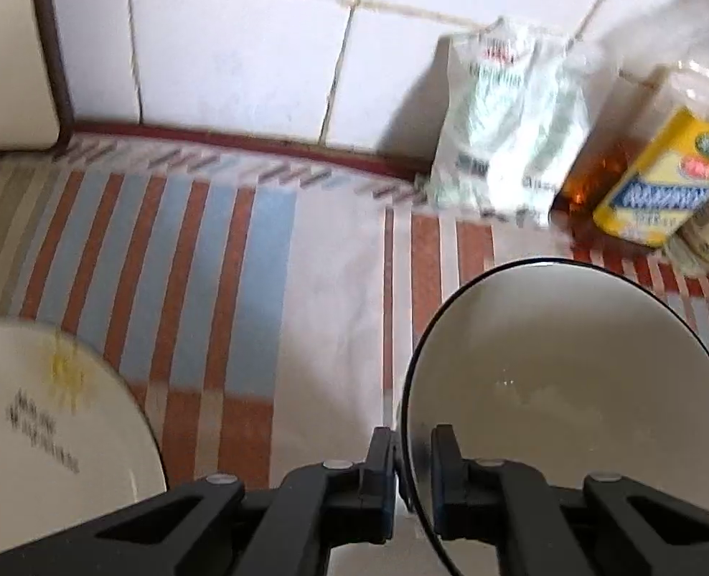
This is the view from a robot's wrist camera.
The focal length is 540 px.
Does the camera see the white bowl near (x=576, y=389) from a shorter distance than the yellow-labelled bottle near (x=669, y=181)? Yes
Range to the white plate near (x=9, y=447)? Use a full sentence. Seen from the camera, the white plate near (x=9, y=447) lies at a depth of 24.8 cm.
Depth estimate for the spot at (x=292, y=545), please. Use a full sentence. The z-distance from the camera to the spot at (x=292, y=545) is 7.0 cm.
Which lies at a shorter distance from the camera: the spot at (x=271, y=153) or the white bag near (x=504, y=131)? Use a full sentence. Depth-wise, of the spot at (x=271, y=153) and the white bag near (x=504, y=131), the nearer is the white bag near (x=504, y=131).
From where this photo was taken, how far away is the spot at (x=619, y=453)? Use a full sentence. From where the picture was taken, the spot at (x=619, y=453) is about 16.1 cm away.
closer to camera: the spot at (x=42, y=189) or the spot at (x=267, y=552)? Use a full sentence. In this photo, of the spot at (x=42, y=189) and the spot at (x=267, y=552), the one closer to the camera is the spot at (x=267, y=552).
